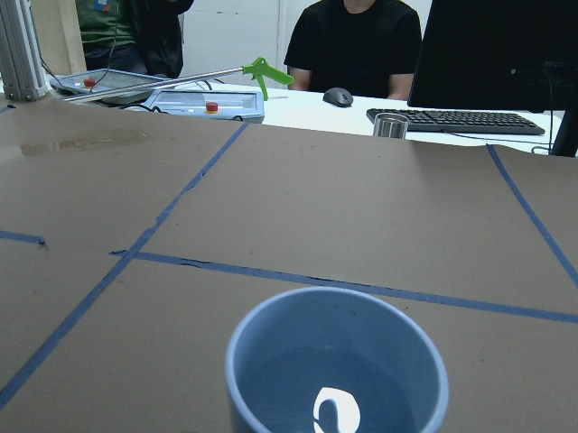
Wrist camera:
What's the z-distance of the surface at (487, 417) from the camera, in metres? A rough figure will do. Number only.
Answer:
0.25
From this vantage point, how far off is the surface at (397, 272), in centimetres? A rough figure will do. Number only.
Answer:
37
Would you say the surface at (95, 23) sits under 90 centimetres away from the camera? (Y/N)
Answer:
N
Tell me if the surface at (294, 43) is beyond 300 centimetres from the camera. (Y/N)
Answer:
N
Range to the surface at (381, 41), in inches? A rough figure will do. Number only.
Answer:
57
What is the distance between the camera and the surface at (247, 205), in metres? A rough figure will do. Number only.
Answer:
0.46
